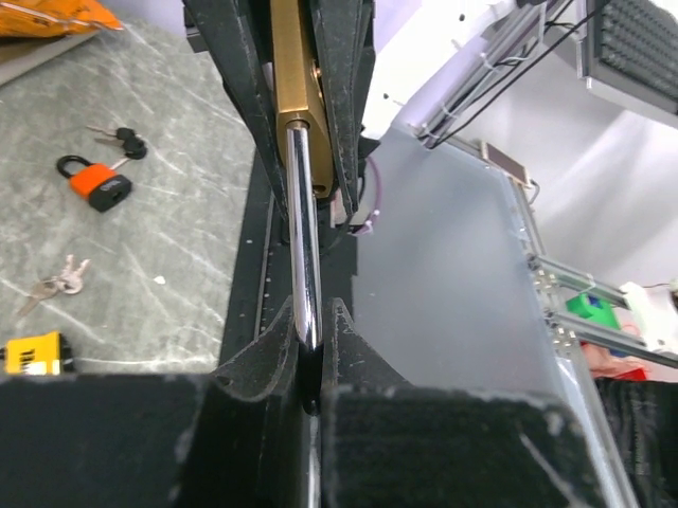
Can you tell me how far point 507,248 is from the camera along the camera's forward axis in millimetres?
776

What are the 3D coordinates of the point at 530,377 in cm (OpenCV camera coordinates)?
(28.9, 18.1, 61.9)

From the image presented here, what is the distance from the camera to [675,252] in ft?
4.377

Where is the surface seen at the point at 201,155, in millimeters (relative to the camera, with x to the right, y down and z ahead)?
(-176, -132, 537)

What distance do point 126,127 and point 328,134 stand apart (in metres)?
0.461

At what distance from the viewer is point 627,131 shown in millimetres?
973

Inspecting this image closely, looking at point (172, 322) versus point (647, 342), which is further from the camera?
point (647, 342)

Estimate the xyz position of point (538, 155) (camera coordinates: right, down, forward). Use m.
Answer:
(0.497, -0.251, 1.018)

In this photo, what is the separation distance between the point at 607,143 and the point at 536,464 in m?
1.194

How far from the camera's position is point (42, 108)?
0.460m

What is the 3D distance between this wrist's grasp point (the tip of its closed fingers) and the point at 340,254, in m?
0.408

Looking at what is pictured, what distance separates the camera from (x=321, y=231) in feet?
1.814

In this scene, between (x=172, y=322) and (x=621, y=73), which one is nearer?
(x=172, y=322)

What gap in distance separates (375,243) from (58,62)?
464mm

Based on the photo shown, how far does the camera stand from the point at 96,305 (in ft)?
1.251

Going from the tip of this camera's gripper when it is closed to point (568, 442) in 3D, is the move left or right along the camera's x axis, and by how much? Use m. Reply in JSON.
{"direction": "right", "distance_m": 0.025}

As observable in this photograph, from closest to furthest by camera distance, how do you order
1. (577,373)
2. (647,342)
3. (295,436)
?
(295,436)
(577,373)
(647,342)

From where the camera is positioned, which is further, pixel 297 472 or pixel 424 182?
pixel 424 182

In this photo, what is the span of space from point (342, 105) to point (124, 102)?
0.496m

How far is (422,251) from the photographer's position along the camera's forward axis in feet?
2.121

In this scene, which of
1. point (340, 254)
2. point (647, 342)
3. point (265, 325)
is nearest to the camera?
point (265, 325)

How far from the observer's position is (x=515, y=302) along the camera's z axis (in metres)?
0.700

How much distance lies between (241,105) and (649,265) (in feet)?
5.432

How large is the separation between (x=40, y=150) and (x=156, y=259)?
6.64 inches

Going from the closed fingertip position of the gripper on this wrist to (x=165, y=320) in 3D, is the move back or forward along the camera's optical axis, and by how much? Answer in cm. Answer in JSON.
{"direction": "forward", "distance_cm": 25.6}

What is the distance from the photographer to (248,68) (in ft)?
0.415

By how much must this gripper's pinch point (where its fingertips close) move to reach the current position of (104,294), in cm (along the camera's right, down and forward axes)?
(-21.4, 1.8, 24.0)
